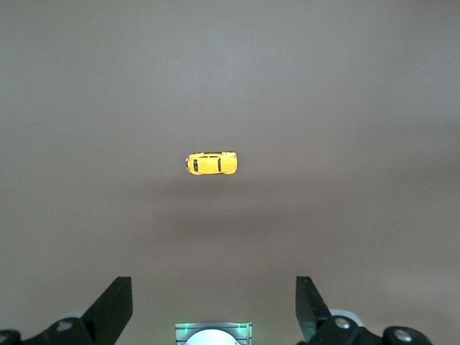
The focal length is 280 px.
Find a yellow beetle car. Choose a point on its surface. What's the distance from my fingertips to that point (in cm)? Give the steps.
Where the fingertips would meet: at (214, 280), depth: about 16.4 cm
Yellow beetle car: at (202, 163), depth: about 58.1 cm
Forward = object depth - fingertip depth = 58.1 - 16.4 = 41.7 cm
Right of the fingertips: about -5.2 cm
Down from the fingertips: about -8.7 cm
Distance = sqrt(forward^2 + right^2 + down^2) = sqrt(41.7^2 + (-5.2)^2 + (-8.7)^2) = 42.9 cm
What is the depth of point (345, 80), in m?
0.581
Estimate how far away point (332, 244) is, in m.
0.663
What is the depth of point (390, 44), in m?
0.568
